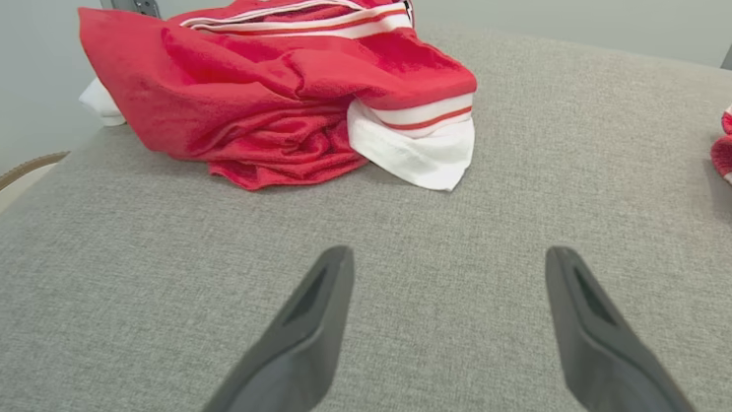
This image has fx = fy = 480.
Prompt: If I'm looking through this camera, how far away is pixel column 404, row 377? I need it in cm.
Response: 19.2

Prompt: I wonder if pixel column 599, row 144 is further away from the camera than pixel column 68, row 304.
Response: Yes.

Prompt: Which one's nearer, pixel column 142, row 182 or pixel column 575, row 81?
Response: pixel column 142, row 182

